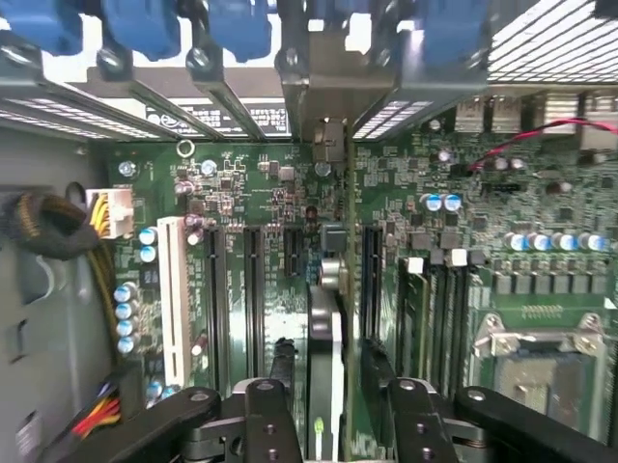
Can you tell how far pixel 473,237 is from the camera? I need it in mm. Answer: 201mm
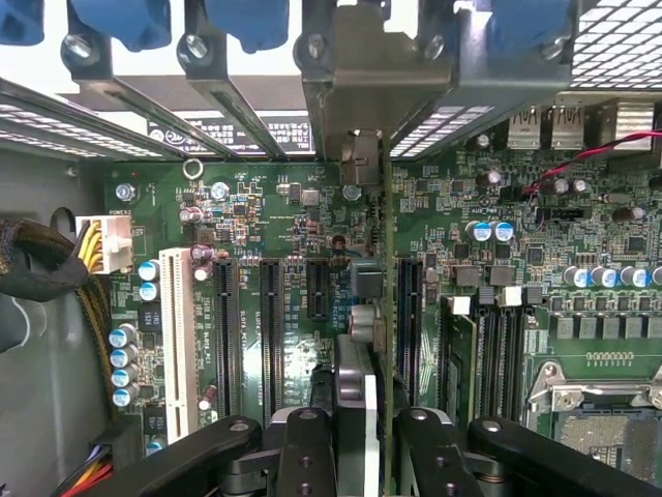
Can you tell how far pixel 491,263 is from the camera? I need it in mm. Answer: 183mm
